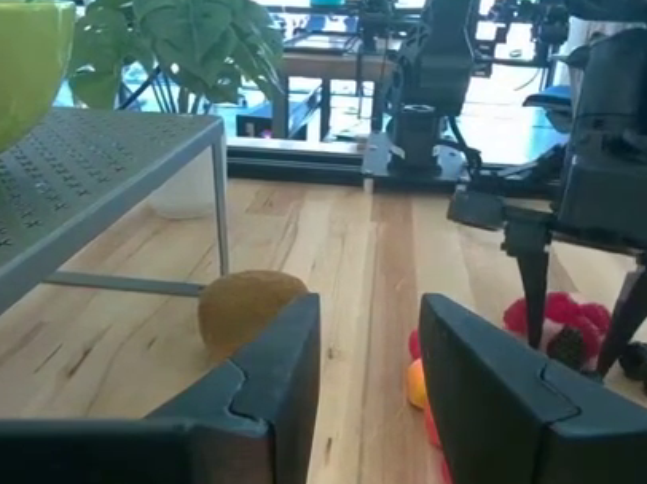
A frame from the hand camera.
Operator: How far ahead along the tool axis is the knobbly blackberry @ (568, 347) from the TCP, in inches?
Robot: 7.3in
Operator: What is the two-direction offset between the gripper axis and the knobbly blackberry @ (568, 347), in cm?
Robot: right 13.9cm, down 12.9cm
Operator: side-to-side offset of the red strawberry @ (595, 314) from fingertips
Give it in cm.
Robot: right 16.9cm
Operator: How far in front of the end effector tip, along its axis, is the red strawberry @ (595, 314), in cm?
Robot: 21.3cm
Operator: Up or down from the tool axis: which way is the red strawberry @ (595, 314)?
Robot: down
